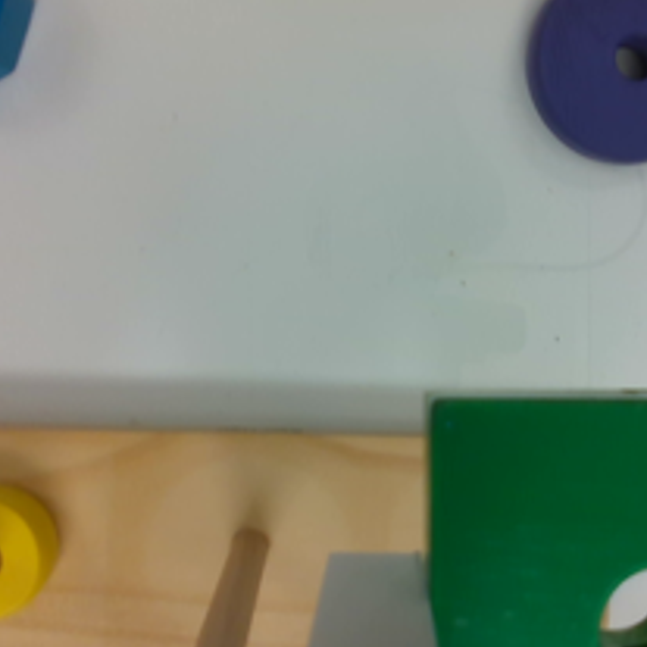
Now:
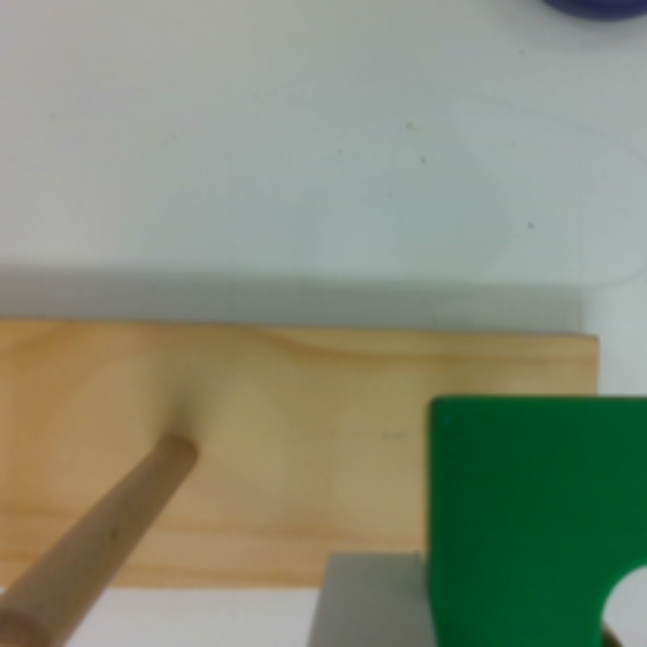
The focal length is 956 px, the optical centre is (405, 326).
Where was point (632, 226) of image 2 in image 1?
[645, 341]
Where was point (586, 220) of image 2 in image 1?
[604, 336]
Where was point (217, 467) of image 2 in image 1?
[285, 556]
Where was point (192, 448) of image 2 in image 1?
[264, 540]
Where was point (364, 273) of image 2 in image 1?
[410, 382]
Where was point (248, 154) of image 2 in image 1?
[310, 280]
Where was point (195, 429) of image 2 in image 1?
[267, 524]
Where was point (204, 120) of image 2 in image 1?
[273, 251]
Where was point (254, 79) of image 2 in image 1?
[316, 215]
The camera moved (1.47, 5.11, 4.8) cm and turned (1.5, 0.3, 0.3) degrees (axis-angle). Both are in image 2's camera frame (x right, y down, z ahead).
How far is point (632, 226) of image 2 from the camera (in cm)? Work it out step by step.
Same point in image 1: (645, 341)
Lens distortion: small
With the camera's turn undone = (645, 341) rotated by (-1.5, -0.3, -0.3) degrees = (640, 365)
Disparity in y = 365 − 226 = 139 px
Pixels from centre = 365 − 326 = 39 px
Depth = (focal length × move down − pixels from centre × move ahead) ÷ disparity = (956 × 5.11 − 39 × 4.8) ÷ 139 = (4885.16 − 187.2) ÷ 139 = 4697.96 ÷ 139 = 33.8 cm
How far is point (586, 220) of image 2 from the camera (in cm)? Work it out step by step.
Same point in image 1: (604, 336)
Lens distortion: small
With the camera's turn undone = (604, 336) rotated by (-1.5, -0.3, -0.3) degrees = (599, 360)
Disparity in y = 360 − 220 = 140 px
Pixels from centre = 360 − 326 = 34 px
Depth = (focal length × move down − pixels from centre × move ahead) ÷ disparity = (956 × 5.11 − 34 × 4.8) ÷ 140 = (4885.16 − 163.2) ÷ 140 = 4721.96 ÷ 140 = 33.7 cm
